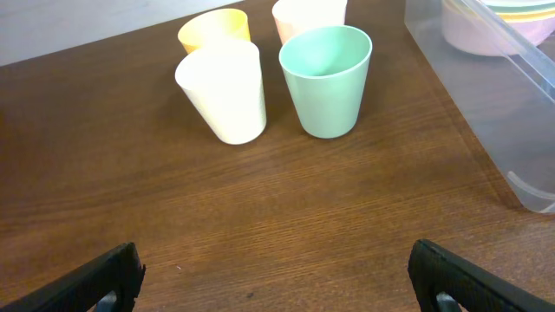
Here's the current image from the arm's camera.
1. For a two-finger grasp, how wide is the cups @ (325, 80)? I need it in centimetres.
6.6 centimetres
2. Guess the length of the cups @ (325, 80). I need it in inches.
3.8 inches
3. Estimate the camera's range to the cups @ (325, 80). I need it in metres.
0.212 metres
